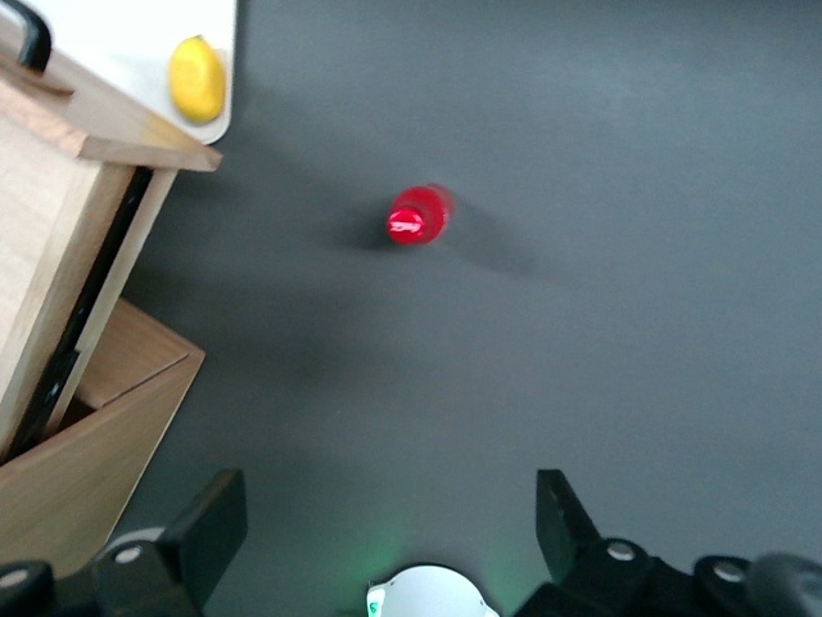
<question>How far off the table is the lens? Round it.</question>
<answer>56 centimetres</answer>
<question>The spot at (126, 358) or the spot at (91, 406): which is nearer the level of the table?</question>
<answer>the spot at (126, 358)</answer>
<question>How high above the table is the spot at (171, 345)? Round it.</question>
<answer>3 centimetres</answer>
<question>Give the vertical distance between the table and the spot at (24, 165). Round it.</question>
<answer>28 centimetres</answer>
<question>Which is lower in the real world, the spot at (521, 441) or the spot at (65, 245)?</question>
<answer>the spot at (521, 441)</answer>
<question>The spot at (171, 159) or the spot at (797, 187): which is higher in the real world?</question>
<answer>the spot at (171, 159)</answer>
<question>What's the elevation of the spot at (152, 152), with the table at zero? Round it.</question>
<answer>25 centimetres</answer>
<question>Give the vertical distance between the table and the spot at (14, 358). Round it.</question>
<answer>28 centimetres</answer>
